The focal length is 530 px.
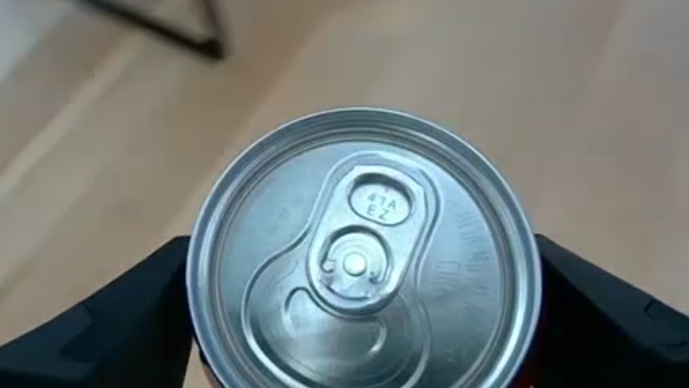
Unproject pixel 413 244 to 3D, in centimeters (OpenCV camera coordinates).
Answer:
(1.0, 0.8, 8.5)

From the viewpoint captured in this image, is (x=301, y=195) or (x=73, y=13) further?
(x=73, y=13)

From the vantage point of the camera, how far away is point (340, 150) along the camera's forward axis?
92 mm

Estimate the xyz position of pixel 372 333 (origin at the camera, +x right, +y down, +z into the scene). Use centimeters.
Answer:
(0.4, 2.1, 8.0)

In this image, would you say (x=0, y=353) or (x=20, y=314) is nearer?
(x=0, y=353)

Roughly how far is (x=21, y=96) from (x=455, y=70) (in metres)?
0.235

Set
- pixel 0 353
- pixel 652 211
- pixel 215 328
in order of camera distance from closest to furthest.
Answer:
1. pixel 0 353
2. pixel 215 328
3. pixel 652 211

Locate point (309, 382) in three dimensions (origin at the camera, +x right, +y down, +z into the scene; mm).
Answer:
(-5, 27, 78)

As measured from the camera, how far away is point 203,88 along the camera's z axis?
272 mm

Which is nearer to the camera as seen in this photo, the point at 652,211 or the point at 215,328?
the point at 215,328

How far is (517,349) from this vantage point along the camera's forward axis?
0.260 ft

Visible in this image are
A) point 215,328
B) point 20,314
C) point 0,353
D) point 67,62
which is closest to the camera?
point 0,353

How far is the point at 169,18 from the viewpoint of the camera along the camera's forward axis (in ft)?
0.958

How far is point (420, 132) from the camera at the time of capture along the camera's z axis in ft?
0.303

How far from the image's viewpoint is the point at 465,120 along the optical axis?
26.8cm

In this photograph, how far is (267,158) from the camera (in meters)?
0.091

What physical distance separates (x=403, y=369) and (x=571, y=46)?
0.260 meters

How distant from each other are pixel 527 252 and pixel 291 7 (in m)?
0.249

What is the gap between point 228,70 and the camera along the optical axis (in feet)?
0.909

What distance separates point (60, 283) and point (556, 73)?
0.864ft

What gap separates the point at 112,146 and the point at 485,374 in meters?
0.230

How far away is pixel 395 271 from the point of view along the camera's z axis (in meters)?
0.082
